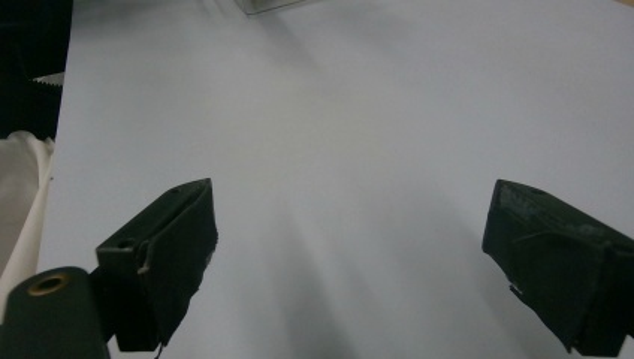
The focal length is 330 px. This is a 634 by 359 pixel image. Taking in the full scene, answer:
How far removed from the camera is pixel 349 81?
0.259 metres

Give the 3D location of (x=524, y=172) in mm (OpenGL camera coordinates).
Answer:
(121, 4, -189)

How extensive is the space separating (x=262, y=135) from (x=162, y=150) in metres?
0.071

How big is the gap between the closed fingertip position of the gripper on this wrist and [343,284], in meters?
0.063

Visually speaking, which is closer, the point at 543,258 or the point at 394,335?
the point at 543,258

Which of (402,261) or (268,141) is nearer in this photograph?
(402,261)

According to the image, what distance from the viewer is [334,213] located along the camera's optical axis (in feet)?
0.600

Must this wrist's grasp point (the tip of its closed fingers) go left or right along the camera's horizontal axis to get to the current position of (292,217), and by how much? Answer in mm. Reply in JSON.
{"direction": "left", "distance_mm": 22}

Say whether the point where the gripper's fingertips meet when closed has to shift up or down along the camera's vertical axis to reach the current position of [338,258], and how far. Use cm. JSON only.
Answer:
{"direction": "down", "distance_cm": 3.4}

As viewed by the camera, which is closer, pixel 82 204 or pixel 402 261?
pixel 402 261

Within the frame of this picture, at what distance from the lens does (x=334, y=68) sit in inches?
10.73

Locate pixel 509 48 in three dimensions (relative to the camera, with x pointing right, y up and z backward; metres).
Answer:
(0.162, 0.110, -0.271)

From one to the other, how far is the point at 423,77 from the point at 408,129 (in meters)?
0.063

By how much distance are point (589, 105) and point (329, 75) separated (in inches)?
7.30

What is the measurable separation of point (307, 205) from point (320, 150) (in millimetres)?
44

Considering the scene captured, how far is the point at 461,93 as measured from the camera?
23.9cm

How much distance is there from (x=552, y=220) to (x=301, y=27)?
0.305 meters

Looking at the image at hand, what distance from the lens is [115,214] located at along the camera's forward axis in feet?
0.639

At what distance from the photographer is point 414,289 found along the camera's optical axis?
152mm

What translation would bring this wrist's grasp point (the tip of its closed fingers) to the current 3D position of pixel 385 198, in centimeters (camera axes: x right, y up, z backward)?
(3.0, -0.4, -7.4)

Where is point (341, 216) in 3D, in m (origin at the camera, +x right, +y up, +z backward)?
(0.014, -0.021, -0.181)

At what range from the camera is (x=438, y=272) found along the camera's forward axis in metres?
0.156

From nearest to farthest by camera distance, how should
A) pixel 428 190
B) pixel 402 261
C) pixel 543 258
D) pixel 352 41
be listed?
1. pixel 543 258
2. pixel 402 261
3. pixel 428 190
4. pixel 352 41

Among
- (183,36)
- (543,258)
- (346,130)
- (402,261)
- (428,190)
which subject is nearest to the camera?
(543,258)

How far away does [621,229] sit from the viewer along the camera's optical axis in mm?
162

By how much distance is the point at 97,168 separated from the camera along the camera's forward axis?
0.221 meters

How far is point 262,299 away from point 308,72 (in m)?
0.188
